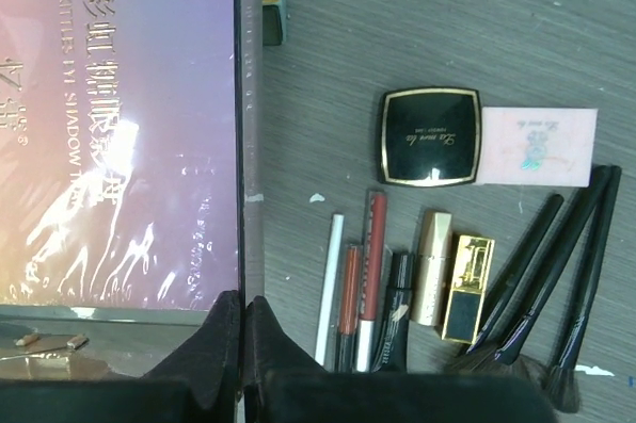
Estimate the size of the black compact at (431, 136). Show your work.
Actual size ≈ 6.6 cm
Edge pixels: (431, 87), (431, 186)
Size in pixels = 186 - 87 = 99 px
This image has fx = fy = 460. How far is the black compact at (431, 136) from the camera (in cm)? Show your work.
Distance = focal length × actual size / size in pixels = 460 × 6.6 / 99 = 30.7 cm
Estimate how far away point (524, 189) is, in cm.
32.2
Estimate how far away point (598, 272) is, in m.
0.314
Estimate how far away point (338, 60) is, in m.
0.327
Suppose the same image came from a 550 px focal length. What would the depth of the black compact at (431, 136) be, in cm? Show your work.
Distance = focal length × actual size / size in pixels = 550 × 6.6 / 99 = 36.7 cm
